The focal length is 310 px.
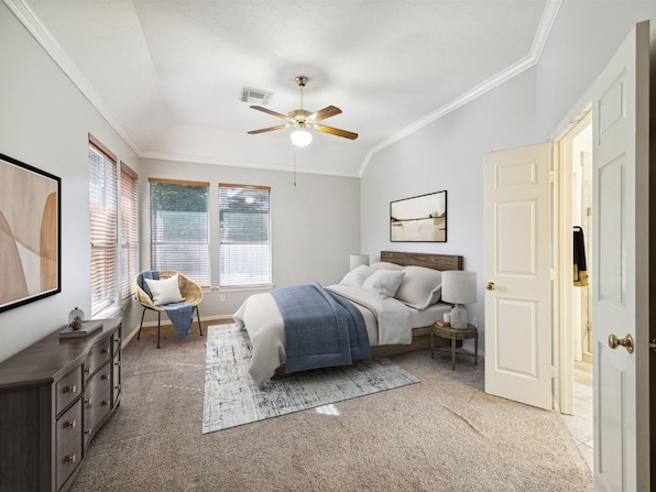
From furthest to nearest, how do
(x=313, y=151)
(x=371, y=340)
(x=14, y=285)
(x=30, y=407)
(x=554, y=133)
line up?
(x=313, y=151) > (x=371, y=340) > (x=554, y=133) > (x=14, y=285) > (x=30, y=407)

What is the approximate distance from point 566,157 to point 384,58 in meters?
1.79

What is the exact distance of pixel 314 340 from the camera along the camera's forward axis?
2900mm

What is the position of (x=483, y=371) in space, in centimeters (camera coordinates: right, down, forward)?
(160, 129, 321)

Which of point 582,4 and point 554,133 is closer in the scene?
point 582,4

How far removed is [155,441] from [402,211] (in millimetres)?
4124

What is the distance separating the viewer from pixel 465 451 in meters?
2.00

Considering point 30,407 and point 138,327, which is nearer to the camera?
point 30,407

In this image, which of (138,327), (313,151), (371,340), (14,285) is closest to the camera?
(14,285)

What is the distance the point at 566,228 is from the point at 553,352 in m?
0.99

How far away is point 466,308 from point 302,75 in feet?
10.5

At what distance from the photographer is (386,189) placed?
5.41 metres

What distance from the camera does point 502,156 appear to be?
8.82 ft

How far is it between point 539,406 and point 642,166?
2.19m

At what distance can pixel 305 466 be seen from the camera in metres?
1.87

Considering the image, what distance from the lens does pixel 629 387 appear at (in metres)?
1.16

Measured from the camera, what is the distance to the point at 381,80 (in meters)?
3.37

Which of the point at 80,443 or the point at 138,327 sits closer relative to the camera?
the point at 80,443

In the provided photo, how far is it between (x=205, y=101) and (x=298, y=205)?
246 centimetres

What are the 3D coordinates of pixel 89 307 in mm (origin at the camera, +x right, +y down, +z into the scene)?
(-2159, 559, 2773)

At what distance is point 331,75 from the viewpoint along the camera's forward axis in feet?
10.6

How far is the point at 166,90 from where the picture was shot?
355 centimetres

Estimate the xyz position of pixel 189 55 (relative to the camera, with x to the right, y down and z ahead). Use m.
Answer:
(-1.29, -1.77, 2.87)
